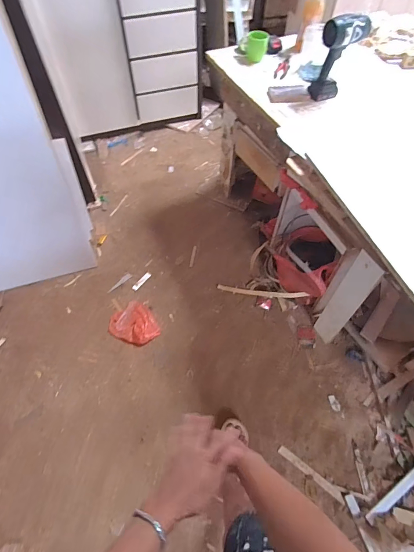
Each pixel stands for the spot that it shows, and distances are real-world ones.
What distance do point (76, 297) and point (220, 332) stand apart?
0.828 meters

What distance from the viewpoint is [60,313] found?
68.82 inches

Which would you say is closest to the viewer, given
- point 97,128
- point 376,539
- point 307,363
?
point 376,539

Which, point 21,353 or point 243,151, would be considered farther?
point 243,151

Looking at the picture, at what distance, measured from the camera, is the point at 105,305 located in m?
1.779

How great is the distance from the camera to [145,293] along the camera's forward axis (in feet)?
5.992

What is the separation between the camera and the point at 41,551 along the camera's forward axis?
1.206m

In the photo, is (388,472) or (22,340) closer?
(388,472)

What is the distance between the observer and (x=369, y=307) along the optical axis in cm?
162.4

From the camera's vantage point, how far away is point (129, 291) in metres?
1.830

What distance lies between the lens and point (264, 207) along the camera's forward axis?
82.41 inches

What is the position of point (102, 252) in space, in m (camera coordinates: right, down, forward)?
(-0.647, -0.145, 1.992)

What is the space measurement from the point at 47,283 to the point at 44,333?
0.345 metres

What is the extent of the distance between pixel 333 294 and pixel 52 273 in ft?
5.118

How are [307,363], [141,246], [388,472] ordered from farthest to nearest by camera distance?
1. [141,246]
2. [307,363]
3. [388,472]

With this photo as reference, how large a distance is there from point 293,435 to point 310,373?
297mm

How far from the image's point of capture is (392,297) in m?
1.543

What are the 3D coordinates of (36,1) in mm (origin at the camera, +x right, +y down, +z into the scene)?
(-947, -1523, 1788)

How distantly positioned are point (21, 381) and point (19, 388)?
33 mm

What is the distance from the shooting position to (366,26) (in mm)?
1142

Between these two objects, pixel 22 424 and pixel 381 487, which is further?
pixel 22 424

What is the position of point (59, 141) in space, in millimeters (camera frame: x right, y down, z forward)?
(-749, -684, 1636)

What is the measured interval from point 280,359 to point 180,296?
0.631m
